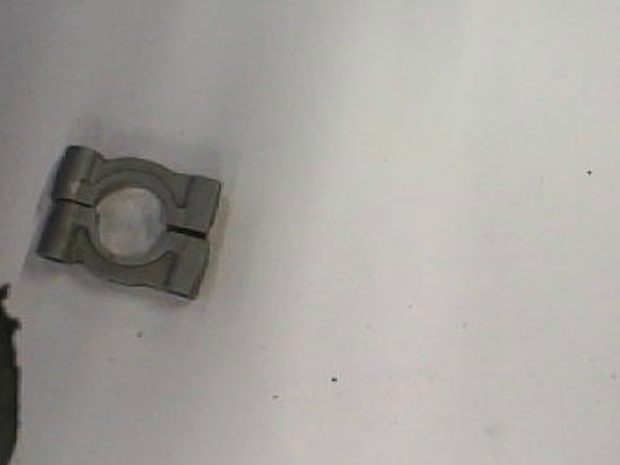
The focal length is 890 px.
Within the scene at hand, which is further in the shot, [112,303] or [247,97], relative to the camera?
[247,97]

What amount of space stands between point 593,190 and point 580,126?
25 millimetres

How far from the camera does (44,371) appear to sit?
0.955ft

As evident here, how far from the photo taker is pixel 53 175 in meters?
0.303

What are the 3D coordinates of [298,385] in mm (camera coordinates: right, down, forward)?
(-4, 50, 300)

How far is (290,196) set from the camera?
1.026ft

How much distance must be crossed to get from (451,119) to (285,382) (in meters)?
0.112

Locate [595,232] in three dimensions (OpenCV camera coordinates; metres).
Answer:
(0.104, 0.000, 0.325)

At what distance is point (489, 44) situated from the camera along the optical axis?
0.335 meters

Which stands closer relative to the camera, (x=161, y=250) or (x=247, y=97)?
(x=161, y=250)

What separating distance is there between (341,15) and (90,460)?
0.576ft

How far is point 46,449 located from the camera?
0.940 ft

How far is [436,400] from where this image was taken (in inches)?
11.99

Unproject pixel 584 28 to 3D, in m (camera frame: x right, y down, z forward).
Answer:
(0.108, -0.080, 0.342)

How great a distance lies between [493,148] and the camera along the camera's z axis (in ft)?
1.071

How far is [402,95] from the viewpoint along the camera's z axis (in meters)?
0.326

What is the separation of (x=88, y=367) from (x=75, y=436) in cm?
2.1

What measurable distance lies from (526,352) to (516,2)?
0.439ft

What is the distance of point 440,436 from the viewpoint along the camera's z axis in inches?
11.91

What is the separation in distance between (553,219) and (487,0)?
0.089m
